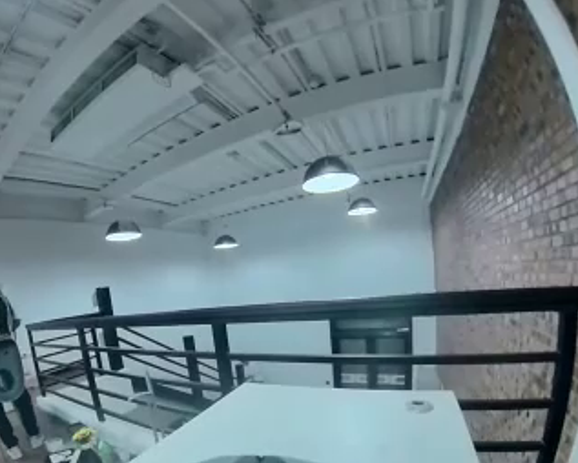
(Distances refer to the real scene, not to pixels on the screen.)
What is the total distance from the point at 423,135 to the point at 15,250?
20.650 feet

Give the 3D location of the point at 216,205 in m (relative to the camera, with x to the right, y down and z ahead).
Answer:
(-1.421, -0.555, 5.483)

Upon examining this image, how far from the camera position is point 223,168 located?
454.0cm

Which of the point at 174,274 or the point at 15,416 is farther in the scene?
the point at 174,274

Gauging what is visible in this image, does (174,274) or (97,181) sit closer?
(97,181)

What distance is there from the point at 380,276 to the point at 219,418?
550.8 centimetres

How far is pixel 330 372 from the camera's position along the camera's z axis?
6096 mm

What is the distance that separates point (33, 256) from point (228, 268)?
424.8 centimetres

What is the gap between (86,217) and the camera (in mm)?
4205

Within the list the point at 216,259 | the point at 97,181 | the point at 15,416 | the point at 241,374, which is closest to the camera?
the point at 15,416

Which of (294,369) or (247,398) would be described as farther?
(294,369)

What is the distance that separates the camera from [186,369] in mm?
4356

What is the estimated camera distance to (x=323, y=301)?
1.02 metres

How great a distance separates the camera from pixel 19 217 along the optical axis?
3.23 metres

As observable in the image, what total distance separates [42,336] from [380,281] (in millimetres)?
6109

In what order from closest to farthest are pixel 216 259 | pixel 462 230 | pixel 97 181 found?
1. pixel 462 230
2. pixel 97 181
3. pixel 216 259

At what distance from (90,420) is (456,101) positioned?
4.23 metres

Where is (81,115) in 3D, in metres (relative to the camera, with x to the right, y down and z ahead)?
(-1.657, -1.080, 1.997)

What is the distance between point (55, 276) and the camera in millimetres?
3554

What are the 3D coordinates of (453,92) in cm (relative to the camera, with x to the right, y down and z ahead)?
(138.6, -126.3, 226.5)

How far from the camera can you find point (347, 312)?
967mm

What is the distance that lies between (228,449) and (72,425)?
2.39 m

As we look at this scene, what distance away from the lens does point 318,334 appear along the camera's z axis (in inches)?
231.32
